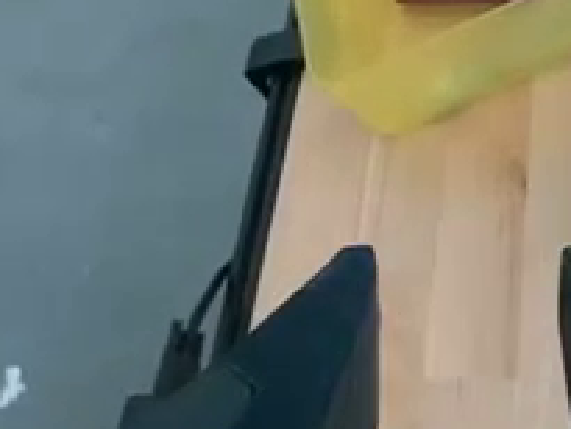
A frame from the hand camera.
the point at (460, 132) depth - 49 cm
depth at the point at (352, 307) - 9 cm
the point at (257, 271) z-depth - 51 cm
